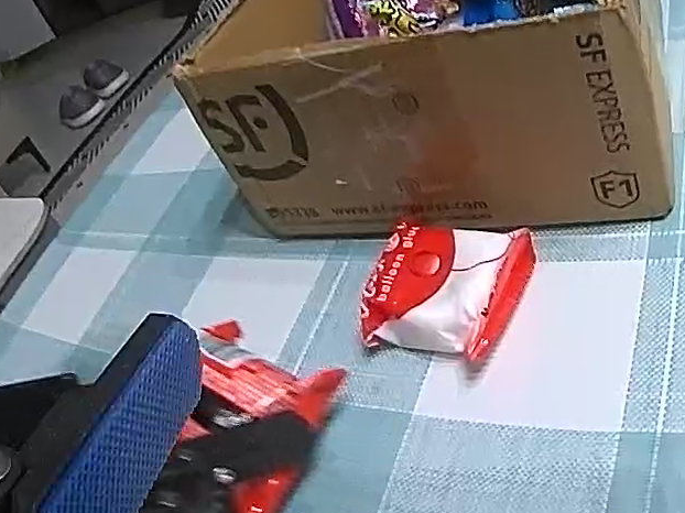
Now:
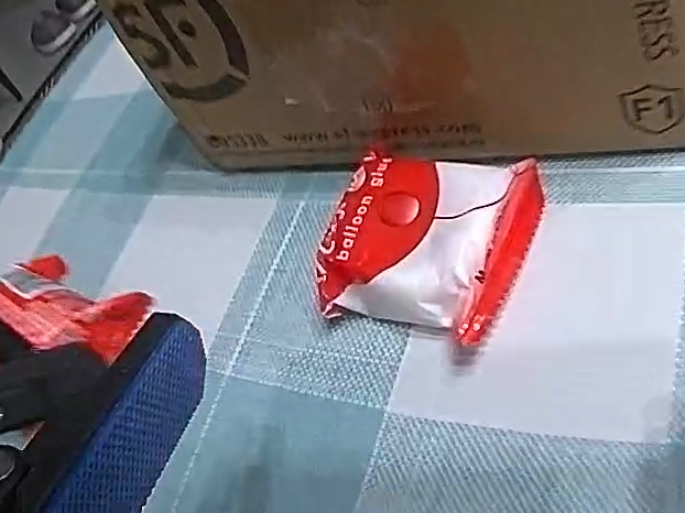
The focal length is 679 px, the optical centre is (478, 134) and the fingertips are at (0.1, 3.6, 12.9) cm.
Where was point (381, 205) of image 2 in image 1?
[411, 261]
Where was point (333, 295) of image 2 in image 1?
[373, 328]
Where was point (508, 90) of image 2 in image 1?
[507, 175]
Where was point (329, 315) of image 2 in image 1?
[370, 344]
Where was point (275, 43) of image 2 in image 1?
[330, 137]
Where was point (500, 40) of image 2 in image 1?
[501, 139]
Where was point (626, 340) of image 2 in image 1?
[591, 364]
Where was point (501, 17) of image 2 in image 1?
[501, 122]
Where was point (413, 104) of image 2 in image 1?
[436, 185]
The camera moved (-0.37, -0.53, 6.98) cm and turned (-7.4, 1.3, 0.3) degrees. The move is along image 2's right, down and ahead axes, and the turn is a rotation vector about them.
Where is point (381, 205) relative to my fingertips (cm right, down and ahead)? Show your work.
Same point in image 1: (411, 261)
Lens distortion: too large to triangulate
Depth by eye ≈ 20.8 cm
Right of the camera = (x - centre x) × depth / focal length = (381 - 478) × 20.8 / 679 = -3.0 cm
Down from the camera = (y - centre y) × depth / focal length = (205 - 134) × 20.8 / 679 = 2.2 cm
Offset = (right, down, depth) - fingertips = (-3.0, 2.2, 20.8) - (0.1, 3.6, 12.9) = (-3.1, -1.4, 7.9) cm
Between the fingers? no
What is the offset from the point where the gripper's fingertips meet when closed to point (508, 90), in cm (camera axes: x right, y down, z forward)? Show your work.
Same point in image 1: (507, 175)
Lens distortion: small
With the camera's turn undone = (507, 175) rotated by (7.4, -1.3, -0.3) degrees = (492, 87)
Disparity in x = 492 - 508 = -16 px
Pixels from centre = 492 - 478 = 14 px
Depth = (focal length × move right - pixels from centre × move ahead) / disparity = (679 × (-0.37) - 14 × 6.98) / (-16) = (-251.23 - 97.72) / (-16) = -348.95 / (-16) = 21.8 cm
Right of the camera = (x - centre x) × depth / focal length = (508 - 478) × 21.8 / 679 = 1.0 cm
Down from the camera = (y - centre y) × depth / focal length = (90 - 134) × 21.8 / 679 = -1.4 cm
Offset = (right, down, depth) - fingertips = (1.0, -1.4, 21.8) - (0.1, 3.6, 12.9) = (0.9, -5.0, 8.9) cm
Between the fingers? no
